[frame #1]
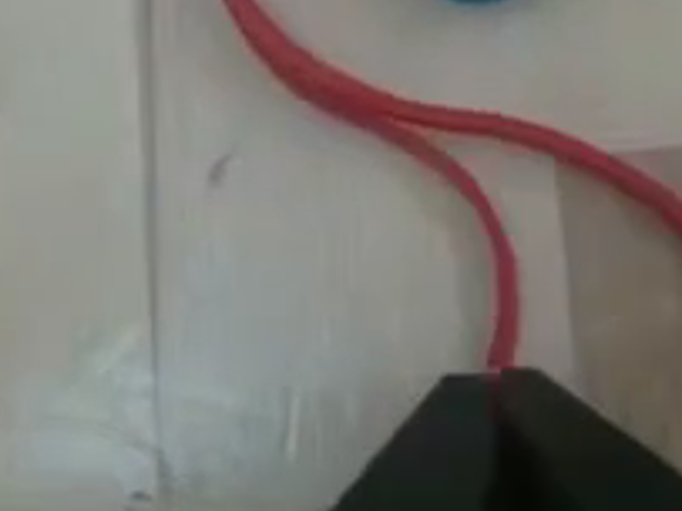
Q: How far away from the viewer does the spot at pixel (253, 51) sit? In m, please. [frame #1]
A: The distance from the camera to the spot at pixel (253, 51) is 0.113 m.
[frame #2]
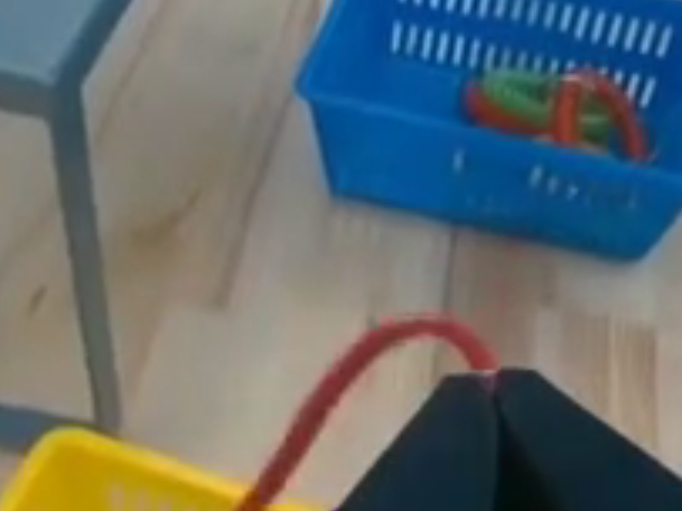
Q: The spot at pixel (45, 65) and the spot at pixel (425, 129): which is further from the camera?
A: Checking the spot at pixel (45, 65) against the spot at pixel (425, 129), the farther from the camera turns out to be the spot at pixel (425, 129).
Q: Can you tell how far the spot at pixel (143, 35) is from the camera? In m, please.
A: The distance from the camera to the spot at pixel (143, 35) is 0.494 m.
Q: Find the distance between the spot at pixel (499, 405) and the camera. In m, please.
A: From the lens, the spot at pixel (499, 405) is about 0.096 m away.
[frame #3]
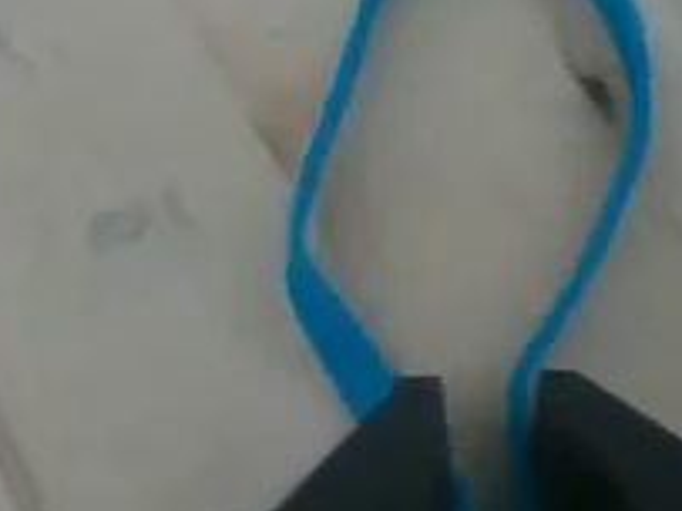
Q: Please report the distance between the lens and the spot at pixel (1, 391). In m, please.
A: Along the camera's viewing axis, the spot at pixel (1, 391) is 0.124 m out.
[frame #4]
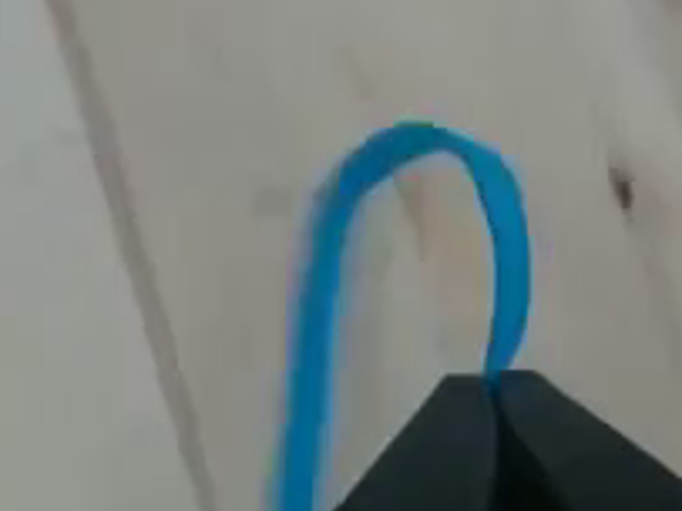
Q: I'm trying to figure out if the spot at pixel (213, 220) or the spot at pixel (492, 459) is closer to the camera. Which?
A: Comparing the spot at pixel (213, 220) and the spot at pixel (492, 459), the smaller distance from the camera belongs to the spot at pixel (492, 459).
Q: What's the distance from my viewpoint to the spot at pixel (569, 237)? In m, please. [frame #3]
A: The camera depth at the spot at pixel (569, 237) is 0.115 m.
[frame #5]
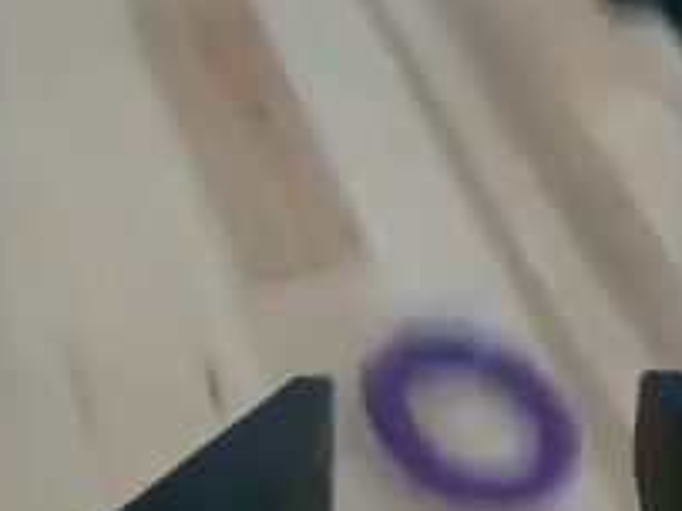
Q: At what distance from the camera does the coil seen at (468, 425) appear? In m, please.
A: From where the picture was taken, the coil seen at (468, 425) is about 0.285 m away.
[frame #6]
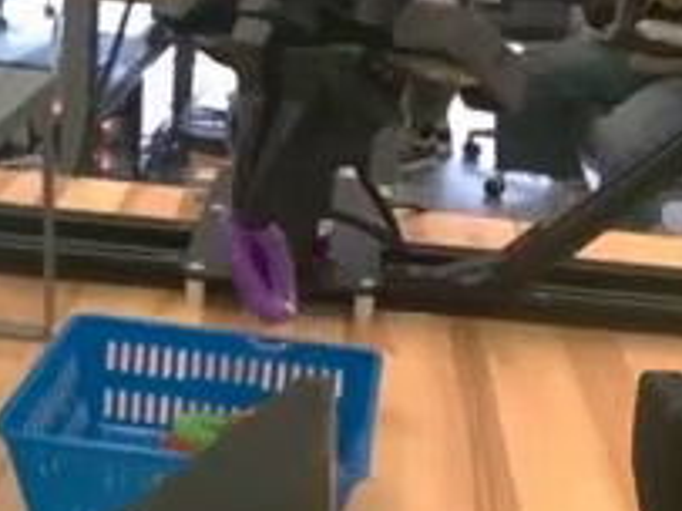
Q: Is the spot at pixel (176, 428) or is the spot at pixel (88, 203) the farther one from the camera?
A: Comparing the spot at pixel (176, 428) with the spot at pixel (88, 203), the object at greater depth is the spot at pixel (88, 203).
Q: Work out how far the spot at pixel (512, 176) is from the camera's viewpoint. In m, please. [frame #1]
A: Seen from the camera, the spot at pixel (512, 176) lies at a depth of 0.107 m.
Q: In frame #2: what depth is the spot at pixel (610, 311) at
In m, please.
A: The spot at pixel (610, 311) appears at a camera distance of 0.402 m.
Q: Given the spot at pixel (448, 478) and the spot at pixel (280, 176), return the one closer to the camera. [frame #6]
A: From the camera's viewpoint, the closer of the spot at pixel (448, 478) and the spot at pixel (280, 176) is the spot at pixel (280, 176).
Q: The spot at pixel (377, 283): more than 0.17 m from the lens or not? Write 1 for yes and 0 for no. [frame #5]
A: 1
